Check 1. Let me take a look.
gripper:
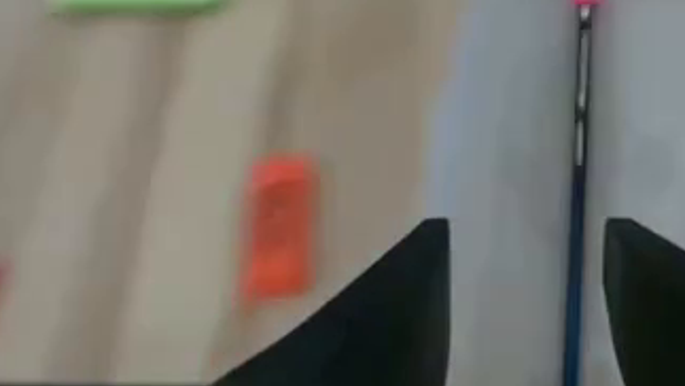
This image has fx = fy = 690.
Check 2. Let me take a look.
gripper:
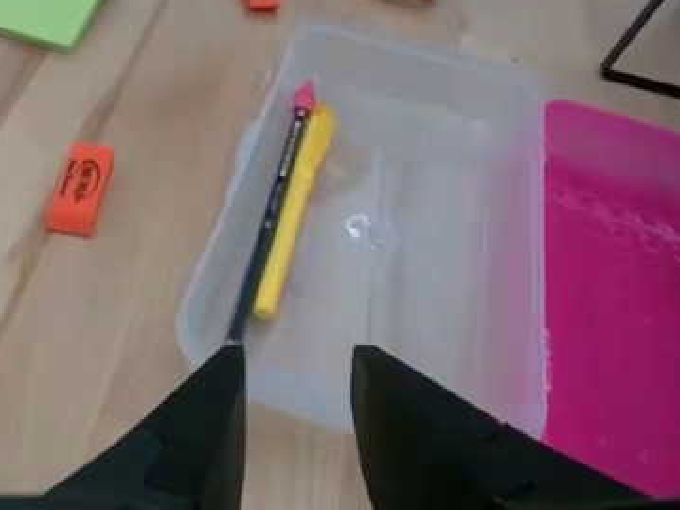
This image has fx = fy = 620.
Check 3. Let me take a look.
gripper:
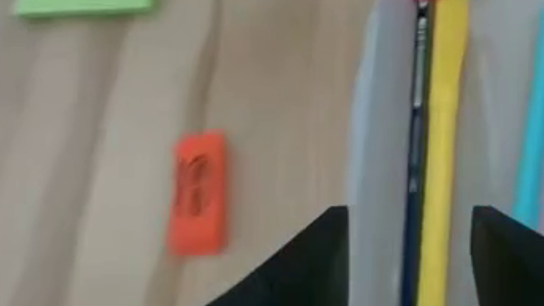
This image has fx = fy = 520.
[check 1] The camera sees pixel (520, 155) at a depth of 234 mm.
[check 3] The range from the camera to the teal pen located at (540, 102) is 181 mm.
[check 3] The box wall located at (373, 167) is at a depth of 201 mm.
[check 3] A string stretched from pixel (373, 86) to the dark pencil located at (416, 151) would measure 39 mm.
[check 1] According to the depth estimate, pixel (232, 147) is 268 mm from the camera.
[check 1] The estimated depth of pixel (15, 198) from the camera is 286 mm.
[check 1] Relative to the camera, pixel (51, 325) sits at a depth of 263 mm.
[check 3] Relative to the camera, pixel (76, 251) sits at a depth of 229 mm.
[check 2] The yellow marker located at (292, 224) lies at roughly 283 mm from the camera.
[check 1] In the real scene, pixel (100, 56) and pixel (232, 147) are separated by 77 mm, point to point.
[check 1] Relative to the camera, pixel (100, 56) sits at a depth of 299 mm.
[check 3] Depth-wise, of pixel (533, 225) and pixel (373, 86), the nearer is pixel (533, 225).
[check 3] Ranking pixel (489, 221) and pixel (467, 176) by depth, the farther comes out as pixel (467, 176).
